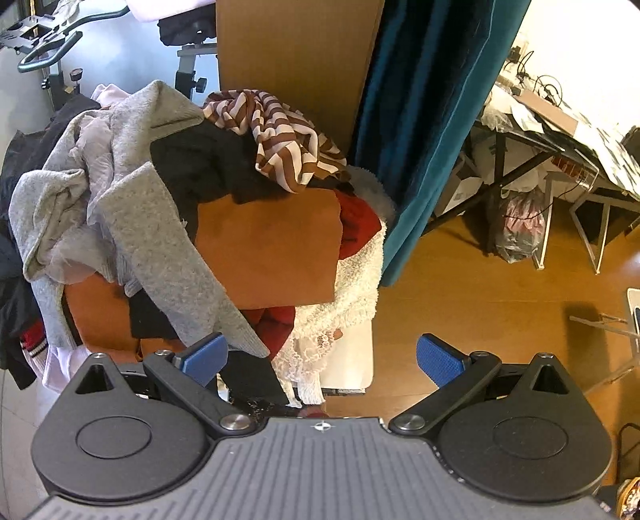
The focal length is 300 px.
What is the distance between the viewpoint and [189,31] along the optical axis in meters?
0.540

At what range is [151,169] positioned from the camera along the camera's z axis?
0.254m

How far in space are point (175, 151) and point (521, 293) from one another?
1.527 metres

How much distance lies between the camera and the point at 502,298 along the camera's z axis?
48.31 inches

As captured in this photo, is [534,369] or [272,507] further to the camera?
[534,369]

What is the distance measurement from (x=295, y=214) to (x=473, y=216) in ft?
4.268

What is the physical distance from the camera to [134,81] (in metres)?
0.939

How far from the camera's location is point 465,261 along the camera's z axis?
1293mm

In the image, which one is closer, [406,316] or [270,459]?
[270,459]

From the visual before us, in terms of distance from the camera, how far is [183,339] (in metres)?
0.363

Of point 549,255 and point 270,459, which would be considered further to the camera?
point 549,255

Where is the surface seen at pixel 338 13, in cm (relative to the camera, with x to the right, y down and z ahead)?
(2.5, -43.6, 36.7)

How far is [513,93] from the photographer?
789mm

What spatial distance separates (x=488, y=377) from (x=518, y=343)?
1383 mm

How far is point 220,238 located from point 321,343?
26.2 centimetres

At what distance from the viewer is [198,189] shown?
14.74 inches

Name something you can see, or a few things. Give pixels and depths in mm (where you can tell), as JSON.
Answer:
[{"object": "desk", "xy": [568, 144]}, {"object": "wood floor", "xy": [460, 304], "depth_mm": 1184}, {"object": "bag", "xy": [520, 224], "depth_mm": 1239}]

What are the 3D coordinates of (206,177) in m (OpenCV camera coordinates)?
(-0.164, -0.128, 0.381)
